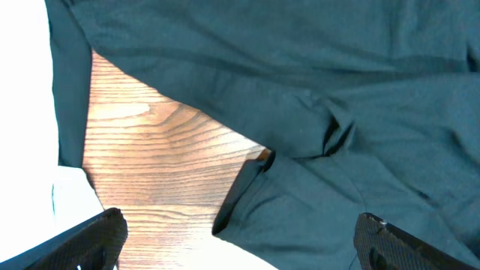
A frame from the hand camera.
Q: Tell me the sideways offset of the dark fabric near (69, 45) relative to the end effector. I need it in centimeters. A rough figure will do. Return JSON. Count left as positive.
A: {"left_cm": 18}
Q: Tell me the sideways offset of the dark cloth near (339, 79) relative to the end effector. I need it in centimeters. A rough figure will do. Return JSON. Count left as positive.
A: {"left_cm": -11}
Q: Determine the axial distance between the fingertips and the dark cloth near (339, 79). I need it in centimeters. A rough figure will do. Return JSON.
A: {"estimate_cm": 21}
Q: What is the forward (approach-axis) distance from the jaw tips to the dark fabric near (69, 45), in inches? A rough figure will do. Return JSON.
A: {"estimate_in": 8}
